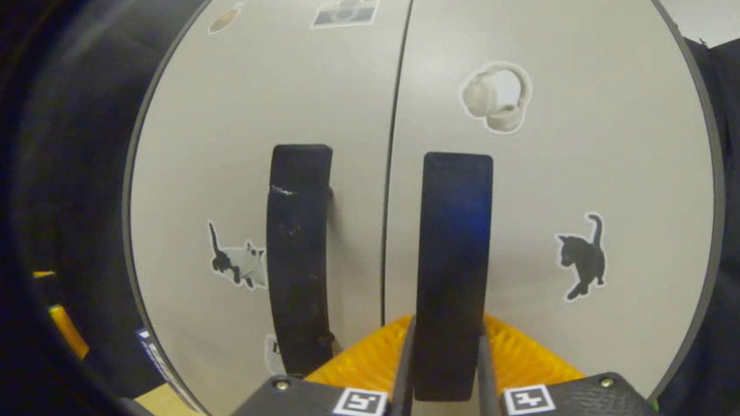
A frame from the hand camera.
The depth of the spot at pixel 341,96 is 16 cm.
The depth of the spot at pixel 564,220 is 12 cm.
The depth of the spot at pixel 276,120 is 17 cm.
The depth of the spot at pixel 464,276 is 11 cm.
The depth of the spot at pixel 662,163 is 10 cm.
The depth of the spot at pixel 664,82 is 10 cm.
